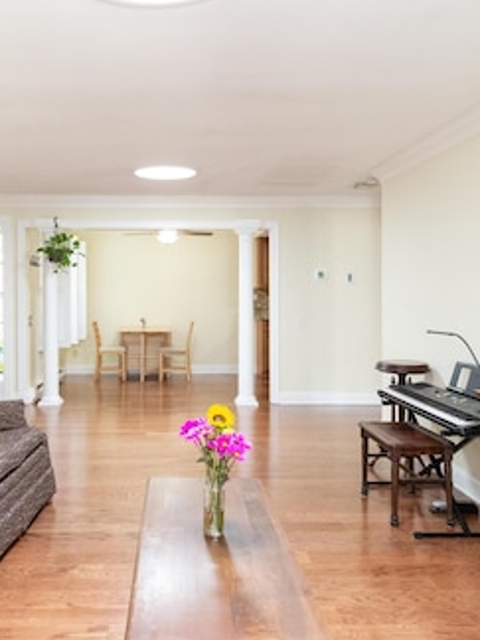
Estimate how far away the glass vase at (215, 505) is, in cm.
194.4
